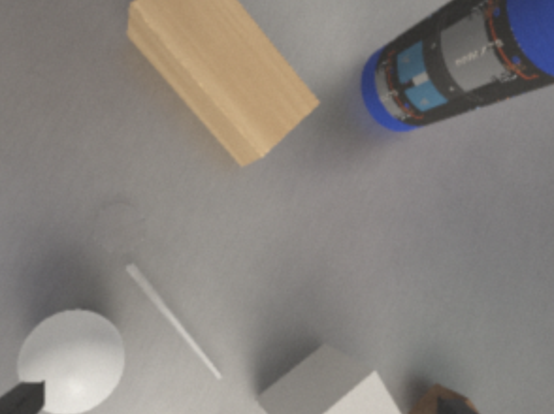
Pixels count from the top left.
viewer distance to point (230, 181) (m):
0.235
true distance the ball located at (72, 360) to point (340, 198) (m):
0.161
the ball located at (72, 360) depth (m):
0.165
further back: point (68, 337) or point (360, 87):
point (360, 87)
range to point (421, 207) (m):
0.277
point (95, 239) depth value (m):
0.208
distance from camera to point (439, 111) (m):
0.232
